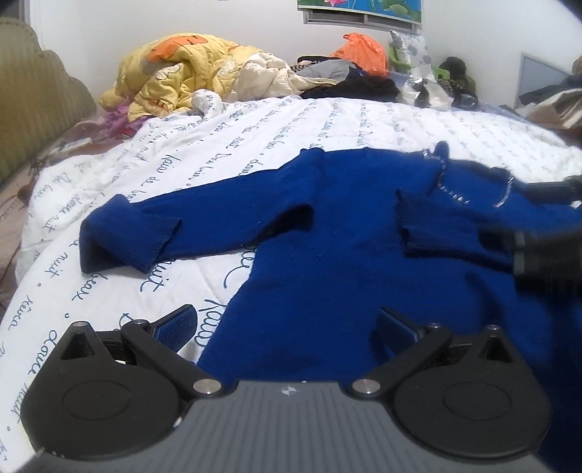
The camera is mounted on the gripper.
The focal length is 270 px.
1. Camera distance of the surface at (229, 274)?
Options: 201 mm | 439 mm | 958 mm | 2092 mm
201 mm
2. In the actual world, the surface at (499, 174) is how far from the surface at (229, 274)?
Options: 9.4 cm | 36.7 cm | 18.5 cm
36.7 cm
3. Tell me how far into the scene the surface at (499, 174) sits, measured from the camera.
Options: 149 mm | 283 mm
283 mm
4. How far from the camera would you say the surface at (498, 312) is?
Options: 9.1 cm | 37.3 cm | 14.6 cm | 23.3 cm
14.6 cm
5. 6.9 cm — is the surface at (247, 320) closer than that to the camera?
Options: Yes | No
No
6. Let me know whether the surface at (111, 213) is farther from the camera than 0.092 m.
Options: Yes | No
Yes
